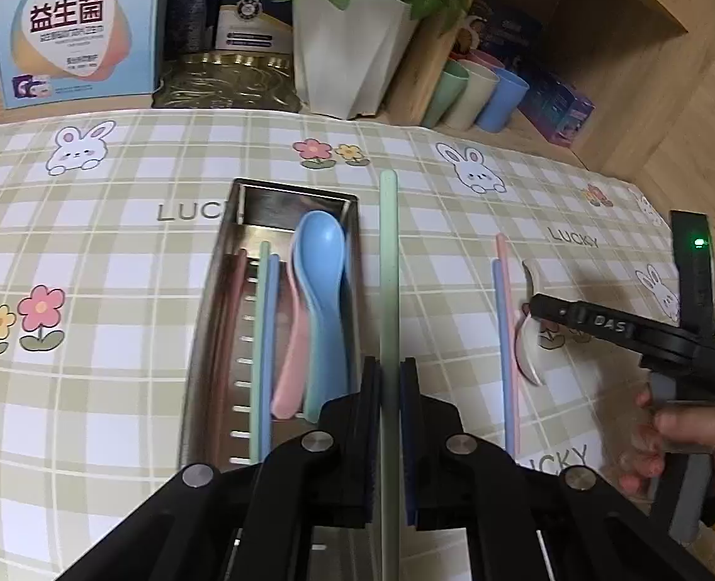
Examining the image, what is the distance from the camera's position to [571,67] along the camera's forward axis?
631 mm

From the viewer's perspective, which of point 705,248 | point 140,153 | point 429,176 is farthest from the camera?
point 429,176

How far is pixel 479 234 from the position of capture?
0.374 meters

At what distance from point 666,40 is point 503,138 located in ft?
1.257

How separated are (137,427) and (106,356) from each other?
0.051 meters

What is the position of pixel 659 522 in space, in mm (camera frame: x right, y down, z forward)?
(193, 159, 161)

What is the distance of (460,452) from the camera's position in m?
0.077

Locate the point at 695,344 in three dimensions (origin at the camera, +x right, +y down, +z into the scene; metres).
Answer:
(0.191, 0.035, 0.157)

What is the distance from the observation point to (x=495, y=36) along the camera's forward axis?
24.61 inches

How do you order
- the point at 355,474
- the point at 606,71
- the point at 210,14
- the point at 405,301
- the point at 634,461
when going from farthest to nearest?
1. the point at 606,71
2. the point at 210,14
3. the point at 405,301
4. the point at 634,461
5. the point at 355,474

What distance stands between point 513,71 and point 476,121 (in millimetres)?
261

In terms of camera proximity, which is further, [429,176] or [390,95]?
[390,95]

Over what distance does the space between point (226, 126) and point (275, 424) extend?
1.043 ft

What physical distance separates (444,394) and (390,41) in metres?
0.386

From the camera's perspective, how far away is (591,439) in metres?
0.256

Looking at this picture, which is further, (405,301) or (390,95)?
(390,95)

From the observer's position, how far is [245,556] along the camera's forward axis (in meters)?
0.051

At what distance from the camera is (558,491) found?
0.211 ft

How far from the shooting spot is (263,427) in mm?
211

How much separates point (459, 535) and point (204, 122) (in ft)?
1.457

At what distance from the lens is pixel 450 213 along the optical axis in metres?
0.383

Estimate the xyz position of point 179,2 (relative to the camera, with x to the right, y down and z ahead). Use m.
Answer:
(-0.287, -0.431, 0.426)

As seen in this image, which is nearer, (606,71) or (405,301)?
(405,301)
